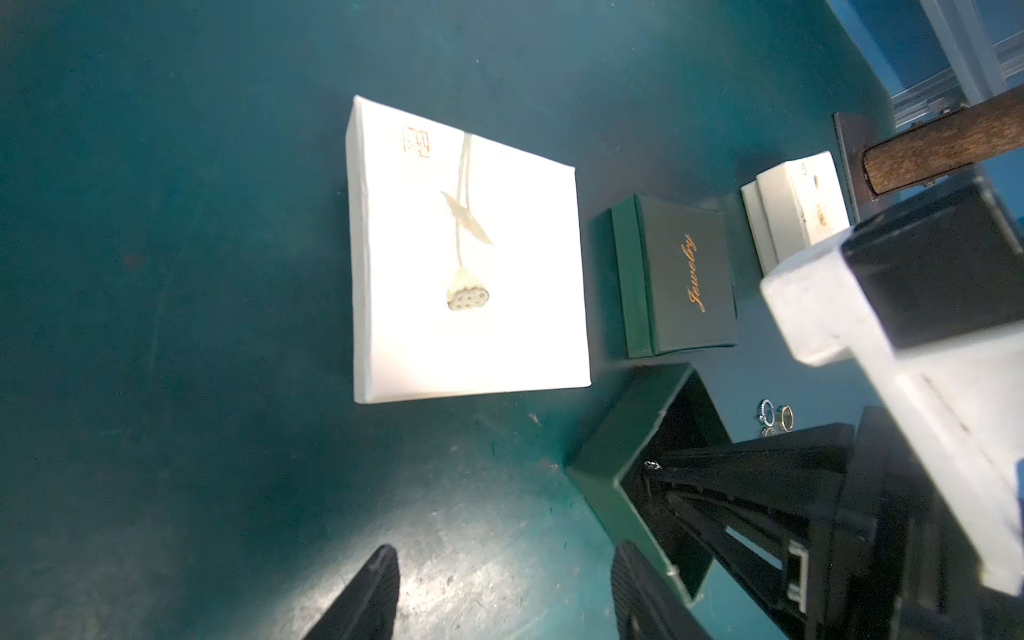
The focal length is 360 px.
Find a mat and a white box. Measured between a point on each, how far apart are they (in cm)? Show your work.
Mat: pixel (166, 277), depth ≈ 11.0 cm
White box: pixel (471, 249), depth ≈ 12.2 cm
Gap in the image plane ≈ 9.3 cm
Depth gap = 12.2 − 11.0 = 1.2 cm
Distance = √(gap in the image plane² + depth gap²) = √(9.3² + 1.2²) = 9.4 cm
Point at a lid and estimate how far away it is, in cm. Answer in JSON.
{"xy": [687, 277], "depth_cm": 20.1}
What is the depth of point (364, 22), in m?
0.147
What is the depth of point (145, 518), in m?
0.103
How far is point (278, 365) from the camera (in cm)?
12.2
